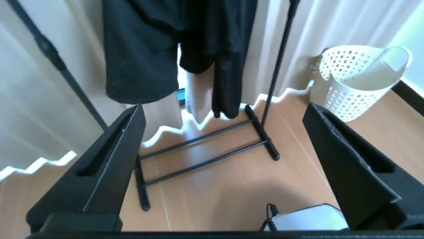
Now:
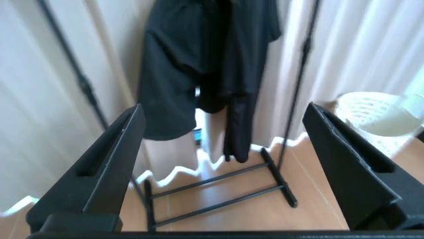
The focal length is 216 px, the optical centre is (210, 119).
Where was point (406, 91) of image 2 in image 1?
[388, 43]
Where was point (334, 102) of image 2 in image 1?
[319, 57]
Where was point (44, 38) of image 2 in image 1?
out of view
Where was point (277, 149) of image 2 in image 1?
[261, 105]
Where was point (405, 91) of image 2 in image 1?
[388, 43]
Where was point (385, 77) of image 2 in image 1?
[371, 29]
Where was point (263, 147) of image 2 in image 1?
[247, 105]
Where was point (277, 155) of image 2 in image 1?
[261, 112]
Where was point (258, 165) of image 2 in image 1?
[242, 122]
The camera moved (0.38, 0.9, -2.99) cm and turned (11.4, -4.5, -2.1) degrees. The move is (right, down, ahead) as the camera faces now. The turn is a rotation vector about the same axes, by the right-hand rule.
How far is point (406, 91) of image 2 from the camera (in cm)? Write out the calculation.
Same point in image 1: (388, 43)
Lens distortion: small
Without the rotation = (388, 43) rotated by (-11.4, 4.5, 2.1) degrees = (411, 92)
Disparity in x = 411 − 406 = 5 px, too small to triangulate
Depth ≈ 132.7 cm
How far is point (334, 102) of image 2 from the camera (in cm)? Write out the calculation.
Same point in image 1: (319, 57)
Lens distortion: small
Without the rotation = (319, 57) rotated by (-11.4, 4.5, 2.1) degrees = (338, 104)
Disparity in x = 338 − 334 = 4 px, too small to triangulate
Depth ≈ 123.4 cm
